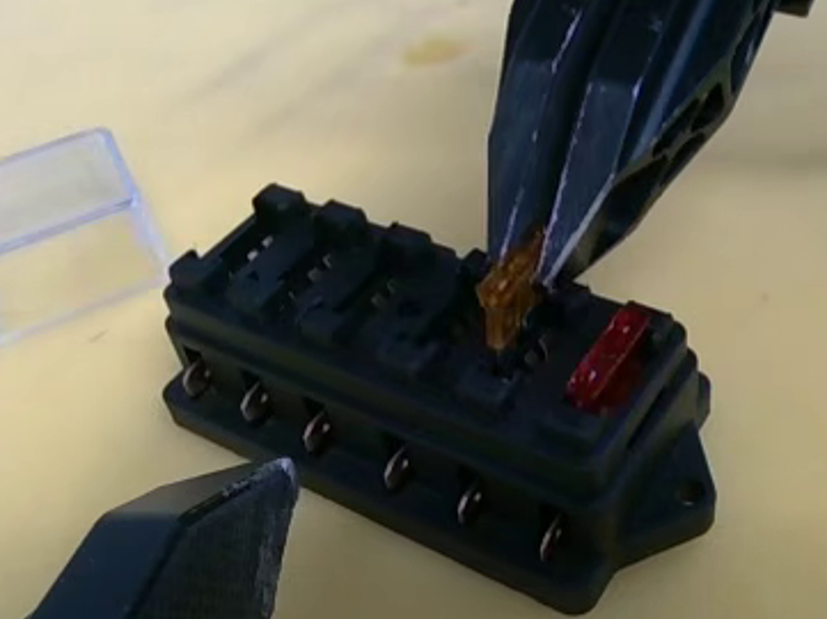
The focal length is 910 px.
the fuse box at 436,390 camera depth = 14 cm
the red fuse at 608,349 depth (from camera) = 13 cm
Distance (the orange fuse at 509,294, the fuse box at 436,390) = 2 cm
